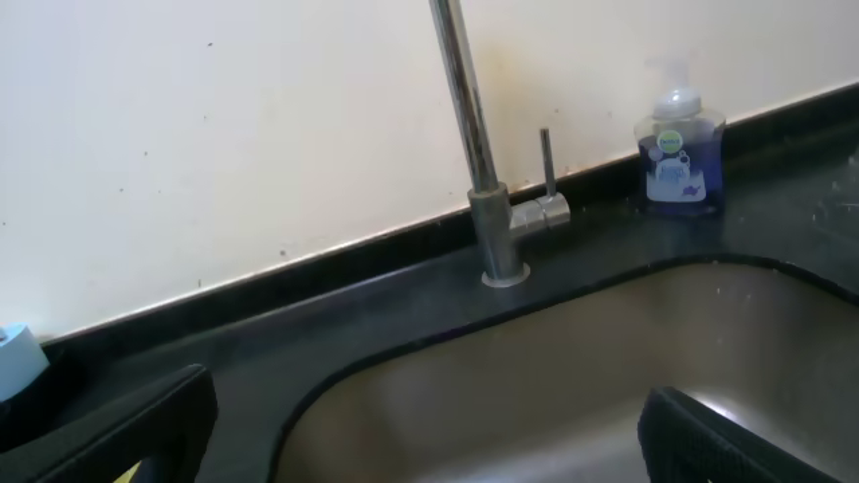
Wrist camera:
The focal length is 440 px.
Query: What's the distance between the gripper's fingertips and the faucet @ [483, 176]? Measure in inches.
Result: Distance is 12in.
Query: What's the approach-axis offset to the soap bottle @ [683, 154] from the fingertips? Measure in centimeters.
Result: The soap bottle @ [683, 154]: 34cm.
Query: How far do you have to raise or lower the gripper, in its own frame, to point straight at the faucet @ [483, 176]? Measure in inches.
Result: The TCP, moving up or down in the gripper's own frame to center on the faucet @ [483, 176], needs to go 2in down.
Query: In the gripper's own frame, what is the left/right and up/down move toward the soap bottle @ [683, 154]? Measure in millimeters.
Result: It's 234mm right and 43mm down in the gripper's frame.
